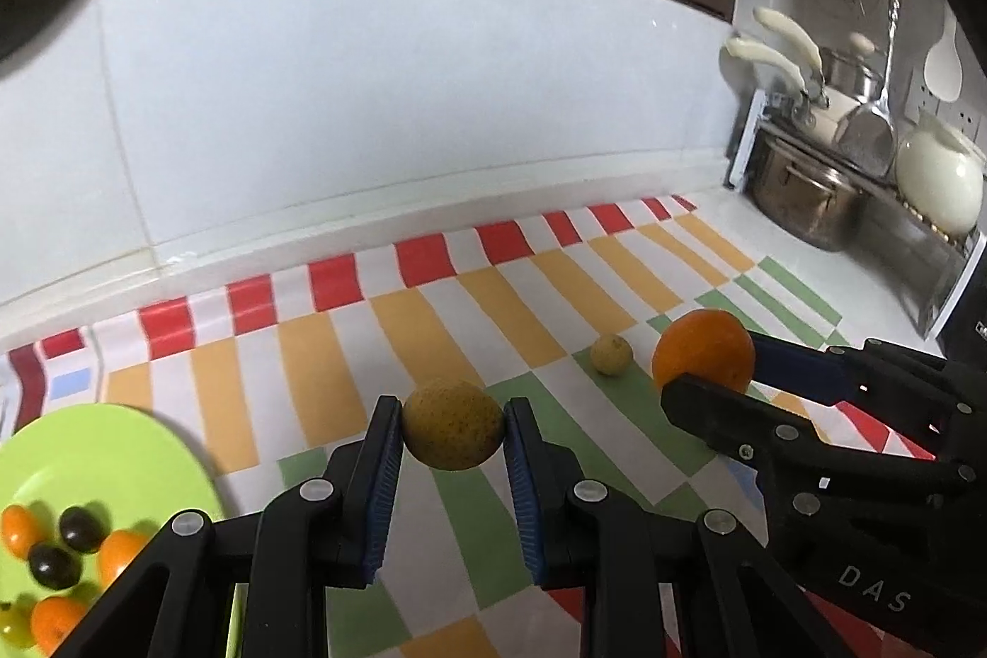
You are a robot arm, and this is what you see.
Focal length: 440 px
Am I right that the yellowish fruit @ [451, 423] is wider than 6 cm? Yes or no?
no
